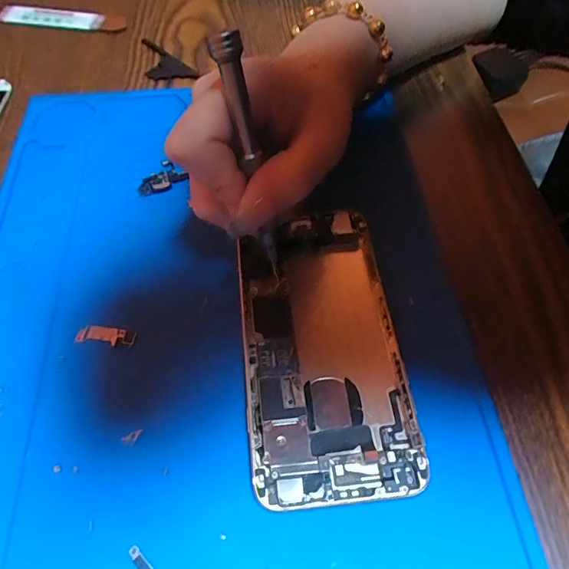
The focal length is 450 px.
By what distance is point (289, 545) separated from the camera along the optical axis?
15.9 centimetres

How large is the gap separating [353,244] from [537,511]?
13.4cm

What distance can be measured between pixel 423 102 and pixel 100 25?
24.5 cm

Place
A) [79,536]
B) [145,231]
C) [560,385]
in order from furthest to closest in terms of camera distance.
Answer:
[145,231], [560,385], [79,536]

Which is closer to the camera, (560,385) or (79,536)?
(79,536)

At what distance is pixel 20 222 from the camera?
23.2cm

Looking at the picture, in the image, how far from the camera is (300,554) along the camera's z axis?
0.158 metres

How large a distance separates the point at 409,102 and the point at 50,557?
30.4 centimetres

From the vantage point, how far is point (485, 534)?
6.42 inches

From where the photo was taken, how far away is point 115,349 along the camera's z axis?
19.7cm

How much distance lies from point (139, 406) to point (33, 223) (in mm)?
118

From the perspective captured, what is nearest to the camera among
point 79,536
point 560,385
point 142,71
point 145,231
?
point 79,536

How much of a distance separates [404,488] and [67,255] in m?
0.187

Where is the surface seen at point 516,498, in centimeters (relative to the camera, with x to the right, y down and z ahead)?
(8.7, 8.1, 16.9)

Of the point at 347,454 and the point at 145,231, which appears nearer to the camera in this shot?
the point at 347,454

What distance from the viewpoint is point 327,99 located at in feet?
0.630

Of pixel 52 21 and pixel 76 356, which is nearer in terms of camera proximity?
pixel 76 356

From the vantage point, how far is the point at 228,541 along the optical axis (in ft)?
0.525

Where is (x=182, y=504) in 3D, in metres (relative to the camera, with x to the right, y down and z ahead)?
(-0.037, 0.081, 0.165)

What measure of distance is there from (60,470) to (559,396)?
0.670 ft

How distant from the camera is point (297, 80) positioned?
0.186m

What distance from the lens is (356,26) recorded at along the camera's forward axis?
231mm

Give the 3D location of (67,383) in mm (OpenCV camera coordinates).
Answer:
(-92, 42, 191)
